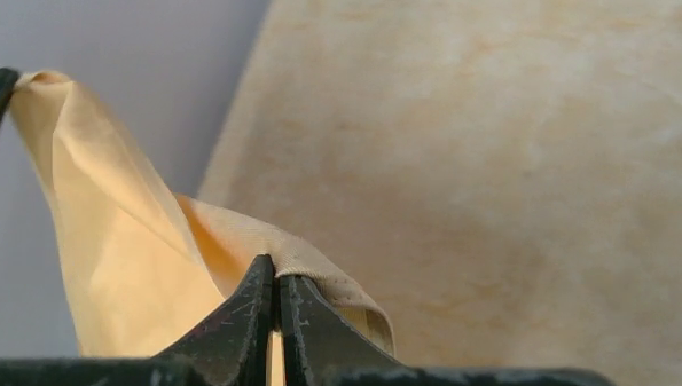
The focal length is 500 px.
Please report the distance between the lens and the spot at [430, 93].
Approximately 46.9cm.
What distance separates the spot at [548, 162] from the spot at [432, 62]?
Approximately 15.5cm.
So how far is the spot at [430, 93] from the spot at [592, 353]?
Approximately 25.2cm.
distance from the spot at [259, 23] to the spot at [352, 264]?
Approximately 46.5cm.
How far away does the spot at [548, 162] sit from the point where this was shot?
Approximately 37.9cm.
How far into the scene is the spot at [414, 174], counting from the camera?
Approximately 45.9cm.
Work out how far the spot at [259, 23] is from the camera's viewpoint.
Approximately 77.4cm.
Given 18cm, is the spot at [592, 353] nearer the camera than that? (Y/N)
N.
